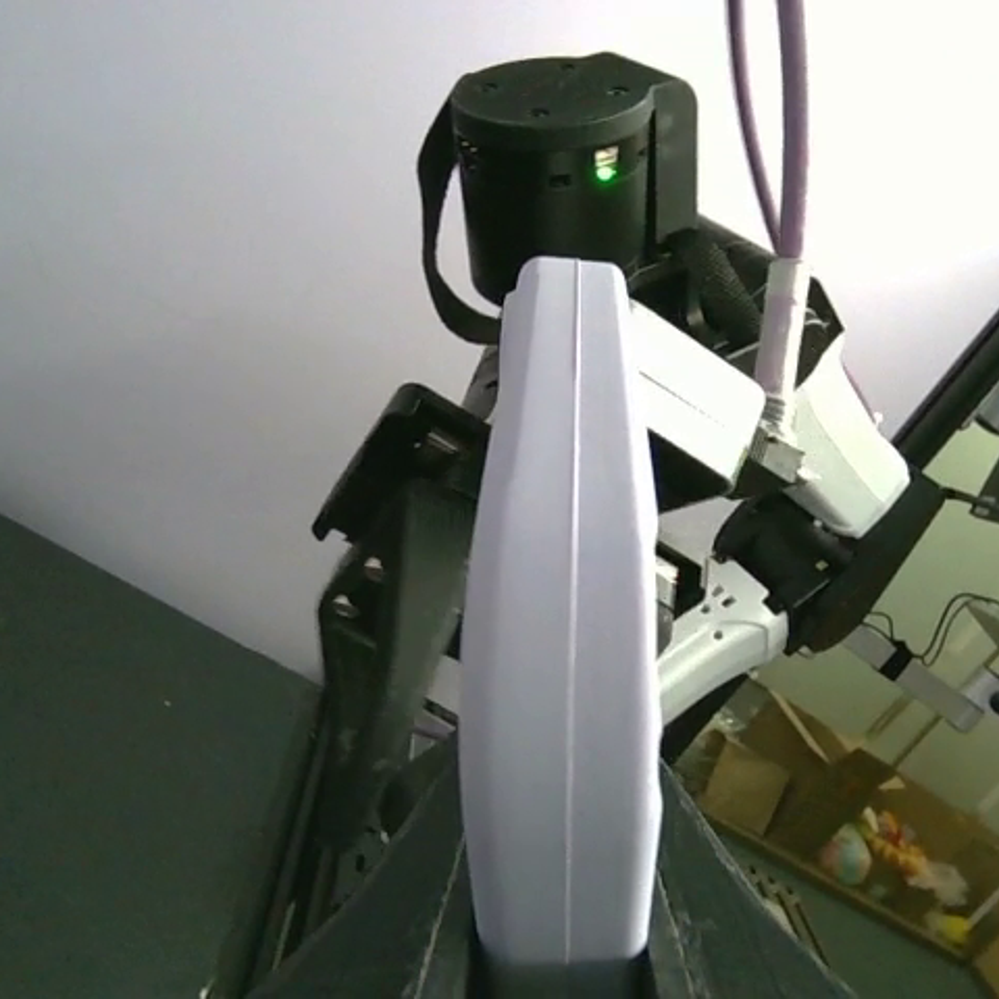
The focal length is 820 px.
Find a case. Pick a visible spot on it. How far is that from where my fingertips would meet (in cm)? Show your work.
Where the fingertips would meet: pixel (554, 788), depth ≈ 9.6 cm
Case: pixel (558, 625), depth ≈ 6.2 cm
Forward = object depth − fingertip depth = 6.2 − 9.6 = -3.4 cm
Right of the fingertips ≈ 0.0 cm
Down from the fingertips ≈ -2.4 cm
Distance = √(forward² + right² + down²) = √((-3.4)² + 0.0² + (-2.4)²) = 4.2 cm
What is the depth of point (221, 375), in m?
0.678
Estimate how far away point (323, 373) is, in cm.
68.6
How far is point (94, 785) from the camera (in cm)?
47.7
